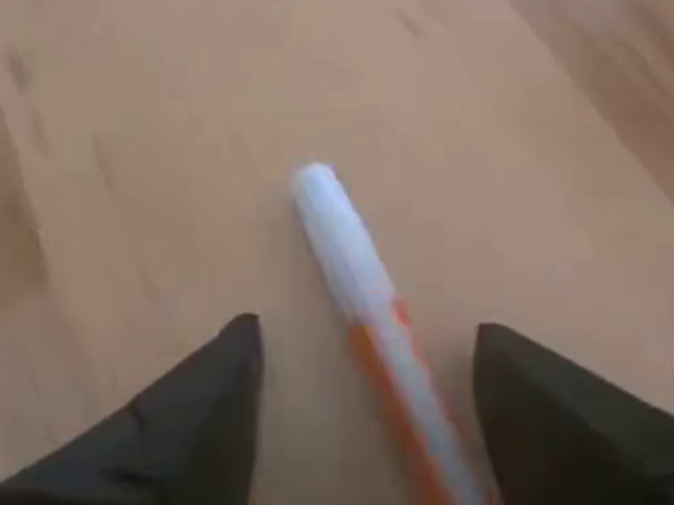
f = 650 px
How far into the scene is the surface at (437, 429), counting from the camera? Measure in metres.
0.092
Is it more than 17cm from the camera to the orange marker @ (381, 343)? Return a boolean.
false
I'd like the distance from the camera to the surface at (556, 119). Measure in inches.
4.4
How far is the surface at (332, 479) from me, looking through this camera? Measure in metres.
0.091
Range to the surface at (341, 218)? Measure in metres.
0.101
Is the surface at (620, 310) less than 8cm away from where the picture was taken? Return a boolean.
false
